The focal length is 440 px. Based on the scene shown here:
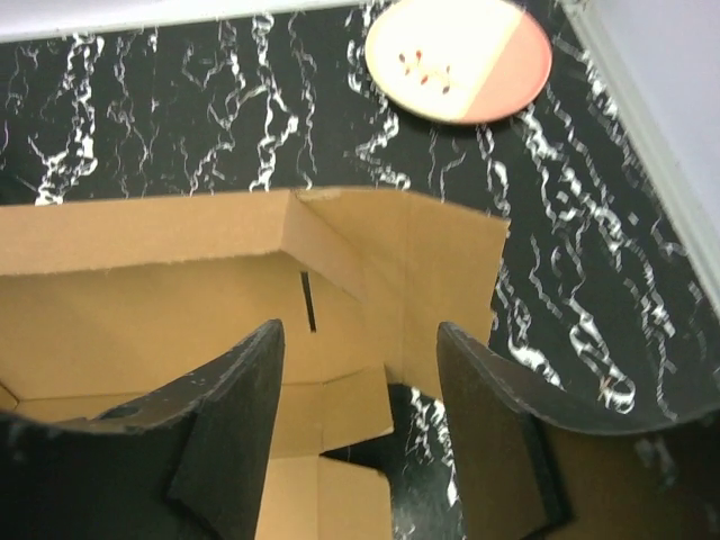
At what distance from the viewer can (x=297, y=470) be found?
323 millimetres

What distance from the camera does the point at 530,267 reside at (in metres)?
0.405

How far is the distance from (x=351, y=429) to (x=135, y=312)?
6.86 inches

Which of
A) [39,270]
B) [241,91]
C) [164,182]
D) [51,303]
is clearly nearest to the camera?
[39,270]

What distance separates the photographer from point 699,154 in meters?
0.457

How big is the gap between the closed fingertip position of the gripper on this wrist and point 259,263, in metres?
0.148

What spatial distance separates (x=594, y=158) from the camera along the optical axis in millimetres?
454

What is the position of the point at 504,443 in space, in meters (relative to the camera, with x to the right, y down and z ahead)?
(0.026, 0.031, 0.080)

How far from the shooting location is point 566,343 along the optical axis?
14.80 inches

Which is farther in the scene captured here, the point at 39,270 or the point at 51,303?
the point at 51,303

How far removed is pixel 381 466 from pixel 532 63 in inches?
17.69

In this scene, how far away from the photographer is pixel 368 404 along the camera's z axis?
0.332m

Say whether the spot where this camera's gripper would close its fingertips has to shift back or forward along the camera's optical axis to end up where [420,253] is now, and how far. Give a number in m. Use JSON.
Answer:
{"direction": "forward", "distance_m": 0.116}

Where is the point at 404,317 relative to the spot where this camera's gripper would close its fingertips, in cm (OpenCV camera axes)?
(3.0, 1.1, 15.9)

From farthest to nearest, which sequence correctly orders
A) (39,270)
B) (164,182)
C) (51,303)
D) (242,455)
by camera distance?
(164,182) > (51,303) > (39,270) > (242,455)

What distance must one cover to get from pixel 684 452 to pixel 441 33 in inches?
22.30

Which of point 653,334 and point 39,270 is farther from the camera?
point 653,334

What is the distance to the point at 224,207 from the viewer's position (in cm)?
23.0

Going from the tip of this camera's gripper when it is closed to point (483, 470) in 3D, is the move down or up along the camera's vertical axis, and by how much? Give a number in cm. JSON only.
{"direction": "down", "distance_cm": 2.3}

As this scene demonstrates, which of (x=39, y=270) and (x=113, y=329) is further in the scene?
(x=113, y=329)

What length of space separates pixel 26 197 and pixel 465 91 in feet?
1.536

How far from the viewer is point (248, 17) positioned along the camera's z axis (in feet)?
1.778

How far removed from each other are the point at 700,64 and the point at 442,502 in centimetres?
49.3

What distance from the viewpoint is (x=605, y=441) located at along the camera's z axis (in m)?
0.046

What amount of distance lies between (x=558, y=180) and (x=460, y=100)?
0.441ft

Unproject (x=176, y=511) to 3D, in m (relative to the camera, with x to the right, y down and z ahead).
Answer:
(-0.029, 0.036, 0.066)

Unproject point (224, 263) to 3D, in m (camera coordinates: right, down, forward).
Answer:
(-0.089, -0.007, 0.279)
